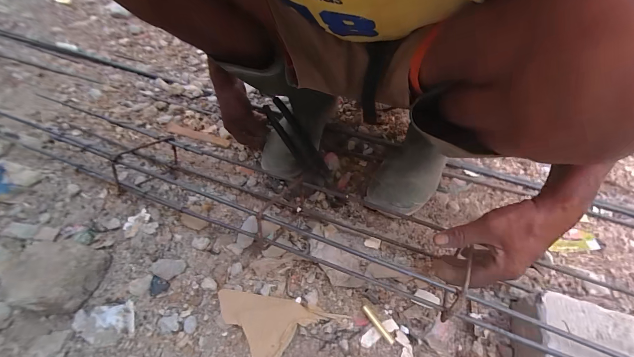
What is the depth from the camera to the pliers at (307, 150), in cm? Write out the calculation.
Edge pixels: (272, 97), (327, 178)
True size across the view ~ 18.7 cm
Size in the image = sqrt((327 - 272)**2 + (178 - 97)**2) = 98 px
Focal length ~ 290 px
Depth = focal length * true size / size in the image = 290 * 18.7 / 98 = 55.3 cm
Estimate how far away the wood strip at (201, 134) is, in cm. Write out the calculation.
Edge pixels: (167, 126), (230, 145)
True size across the view ~ 14.5 cm
Size in the image = sqrt((230 - 167)**2 + (145 - 126)**2) = 66 px
Depth = focal length * true size / size in the image = 290 * 14.5 / 66 = 63.7 cm
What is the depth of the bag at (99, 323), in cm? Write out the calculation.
Edge pixels: (72, 328), (134, 316)
True size across the view ~ 8.7 cm
Size in the image = sqrt((134 - 72)**2 + (328 - 316)**2) = 63 px
Depth = focal length * true size / size in the image = 290 * 8.7 / 63 = 40.0 cm
